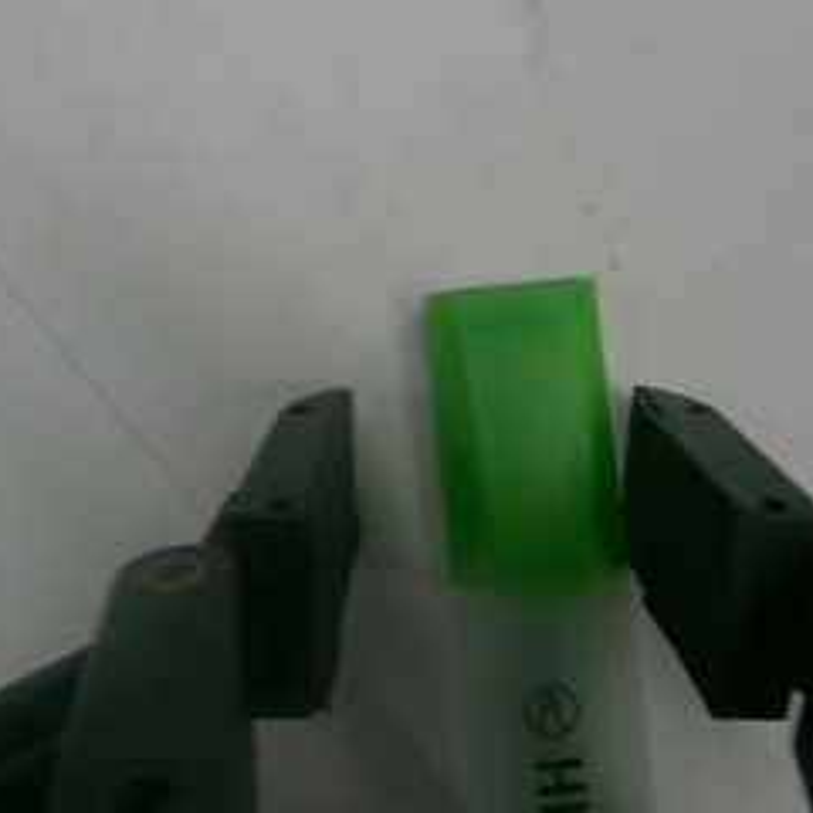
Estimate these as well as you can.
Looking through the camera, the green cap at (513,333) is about 9.5 cm away.
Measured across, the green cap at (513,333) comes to 2.2 cm.
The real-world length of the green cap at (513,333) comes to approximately 4.1 cm.
